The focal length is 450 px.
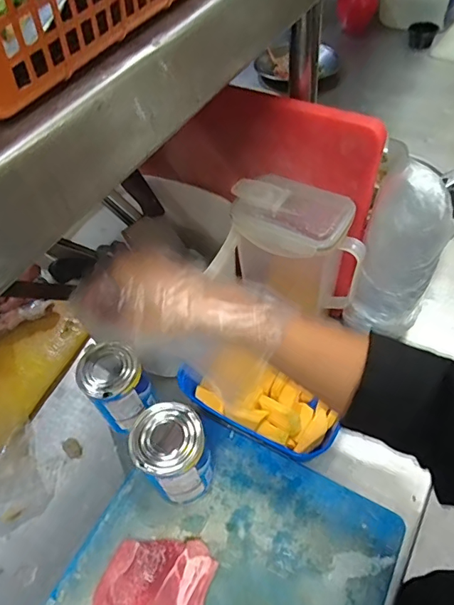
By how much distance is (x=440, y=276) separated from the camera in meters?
0.69

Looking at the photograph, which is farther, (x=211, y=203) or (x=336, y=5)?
(x=336, y=5)

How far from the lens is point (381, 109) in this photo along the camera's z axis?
1023mm

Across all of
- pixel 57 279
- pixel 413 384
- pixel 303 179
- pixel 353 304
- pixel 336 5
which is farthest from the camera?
pixel 336 5

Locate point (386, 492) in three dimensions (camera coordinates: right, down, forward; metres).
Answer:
(0.181, 0.216, 0.513)

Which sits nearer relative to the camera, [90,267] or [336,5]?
[90,267]

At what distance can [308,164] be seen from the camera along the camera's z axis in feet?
1.67

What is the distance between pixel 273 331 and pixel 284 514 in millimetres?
284

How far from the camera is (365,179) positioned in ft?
1.56

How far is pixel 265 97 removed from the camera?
0.49 m

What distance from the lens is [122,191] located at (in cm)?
60.9

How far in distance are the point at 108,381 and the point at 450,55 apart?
3.579 ft

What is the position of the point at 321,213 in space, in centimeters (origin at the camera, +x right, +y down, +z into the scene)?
(10.2, -9.6, 48.5)

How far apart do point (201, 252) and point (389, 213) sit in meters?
0.29

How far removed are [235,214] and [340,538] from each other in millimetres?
364

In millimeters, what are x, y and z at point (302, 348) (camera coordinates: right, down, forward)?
(58, 35, 344)

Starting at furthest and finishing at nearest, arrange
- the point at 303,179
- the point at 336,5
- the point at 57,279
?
the point at 336,5, the point at 303,179, the point at 57,279

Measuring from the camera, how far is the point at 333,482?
0.51 metres

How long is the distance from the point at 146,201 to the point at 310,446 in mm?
380

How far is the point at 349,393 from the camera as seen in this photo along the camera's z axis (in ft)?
1.12

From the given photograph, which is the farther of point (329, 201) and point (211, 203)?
point (211, 203)

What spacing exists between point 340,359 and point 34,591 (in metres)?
0.42

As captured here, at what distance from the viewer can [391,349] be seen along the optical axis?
36.1 cm
